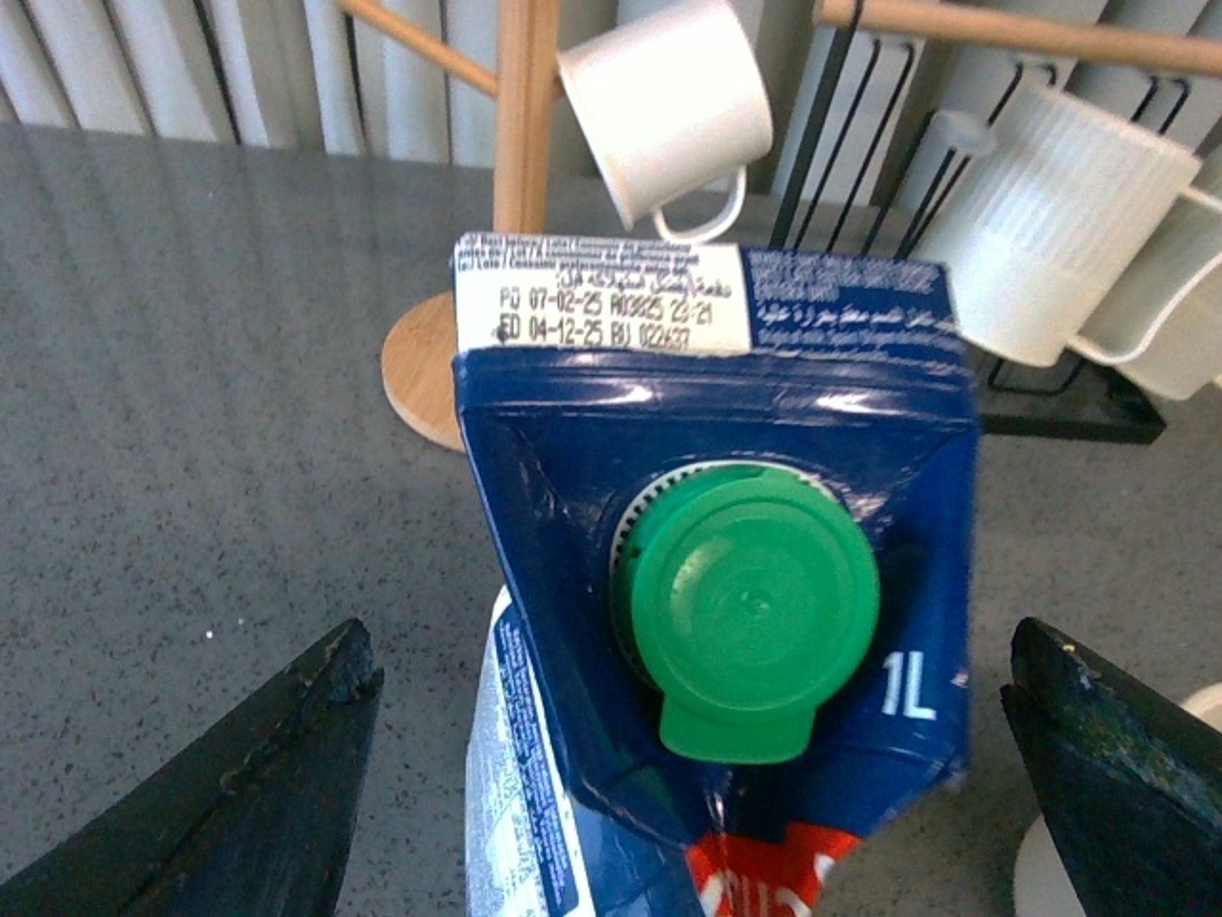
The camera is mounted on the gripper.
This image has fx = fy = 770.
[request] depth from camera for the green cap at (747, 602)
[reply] 8 centimetres
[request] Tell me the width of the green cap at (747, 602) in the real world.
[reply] 3 centimetres
